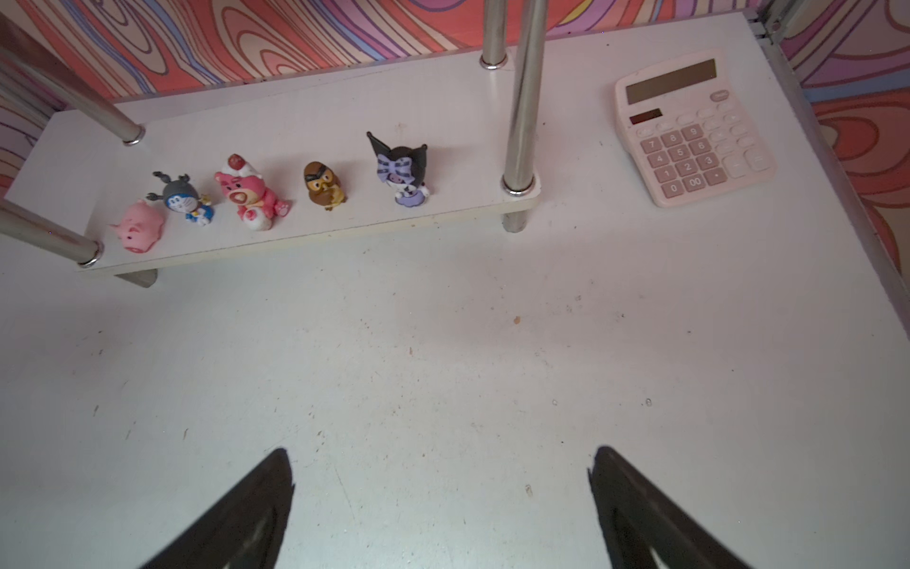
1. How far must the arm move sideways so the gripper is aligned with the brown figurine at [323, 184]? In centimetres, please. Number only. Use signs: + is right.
-10.8
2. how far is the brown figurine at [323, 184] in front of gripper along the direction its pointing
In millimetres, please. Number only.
236
